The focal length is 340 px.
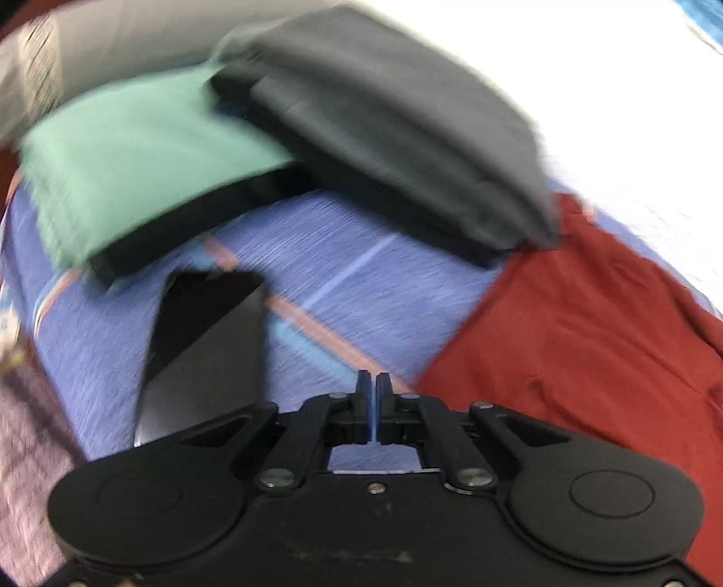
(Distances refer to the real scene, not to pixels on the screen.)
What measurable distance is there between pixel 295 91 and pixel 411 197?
127 millimetres

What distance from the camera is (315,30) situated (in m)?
0.21

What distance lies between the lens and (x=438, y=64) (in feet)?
0.87

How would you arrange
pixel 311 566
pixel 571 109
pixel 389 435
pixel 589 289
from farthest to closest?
1. pixel 571 109
2. pixel 589 289
3. pixel 389 435
4. pixel 311 566

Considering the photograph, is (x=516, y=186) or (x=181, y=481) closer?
(x=181, y=481)

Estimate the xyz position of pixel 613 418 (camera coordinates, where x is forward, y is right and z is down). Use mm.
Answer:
(175, 164, 78)

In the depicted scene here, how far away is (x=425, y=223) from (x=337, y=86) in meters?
0.13

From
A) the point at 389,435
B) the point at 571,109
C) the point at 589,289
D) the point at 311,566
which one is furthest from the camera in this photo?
the point at 571,109

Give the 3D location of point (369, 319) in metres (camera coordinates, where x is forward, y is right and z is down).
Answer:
(0.193, 0.001, 0.010)

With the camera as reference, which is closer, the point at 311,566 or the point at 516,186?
the point at 311,566

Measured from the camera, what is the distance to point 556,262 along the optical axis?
0.27m

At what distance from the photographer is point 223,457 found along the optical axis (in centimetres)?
6.4

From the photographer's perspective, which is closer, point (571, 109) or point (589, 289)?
point (589, 289)

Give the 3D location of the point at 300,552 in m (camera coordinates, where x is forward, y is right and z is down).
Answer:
(0.042, -0.011, 0.039)

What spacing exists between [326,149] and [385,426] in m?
0.22

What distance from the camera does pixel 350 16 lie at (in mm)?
247

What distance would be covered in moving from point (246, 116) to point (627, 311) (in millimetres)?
376

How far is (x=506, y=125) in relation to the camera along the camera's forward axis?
0.25m

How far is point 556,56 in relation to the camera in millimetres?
377

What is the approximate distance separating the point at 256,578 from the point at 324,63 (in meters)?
0.28

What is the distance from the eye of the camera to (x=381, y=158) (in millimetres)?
249

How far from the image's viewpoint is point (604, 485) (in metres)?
0.05

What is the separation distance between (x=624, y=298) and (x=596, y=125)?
0.35m
